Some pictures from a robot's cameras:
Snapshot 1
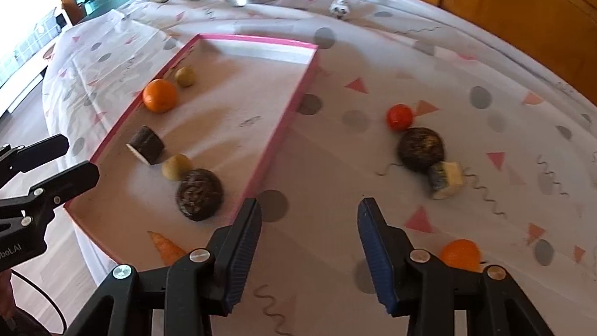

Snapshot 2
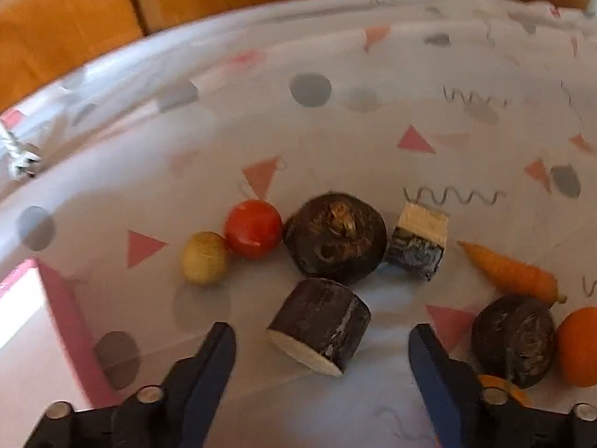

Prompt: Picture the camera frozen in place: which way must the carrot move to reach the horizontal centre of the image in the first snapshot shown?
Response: right

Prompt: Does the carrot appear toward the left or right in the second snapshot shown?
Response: right

